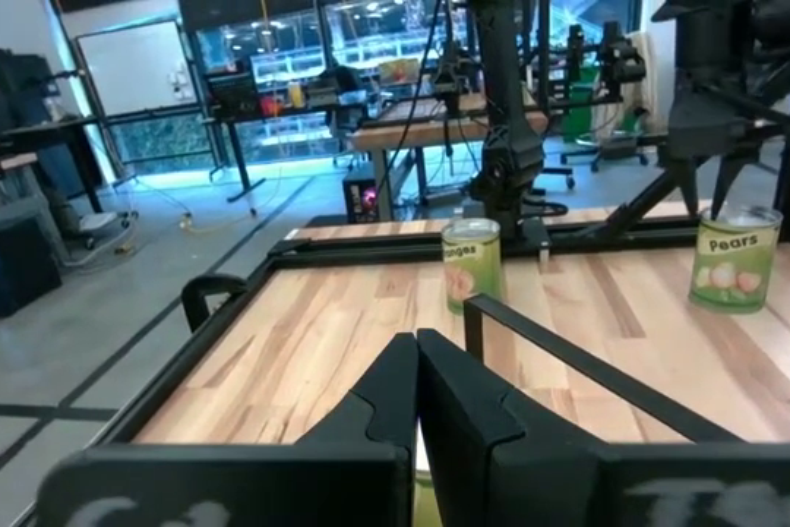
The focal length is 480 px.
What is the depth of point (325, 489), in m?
0.04
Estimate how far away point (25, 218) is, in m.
3.11
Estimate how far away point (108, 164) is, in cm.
522.7
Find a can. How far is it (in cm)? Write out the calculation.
Location: (736, 240)
Edges: (725, 312), (743, 207)
Span in the image = sqrt((743 - 725)^2 + (312 - 207)^2) = 107 px
Actual span ≈ 11.1 cm
Distance from the camera = focal length * actual span / span in the image = 480 * 11.1 / 107 = 49.8 cm
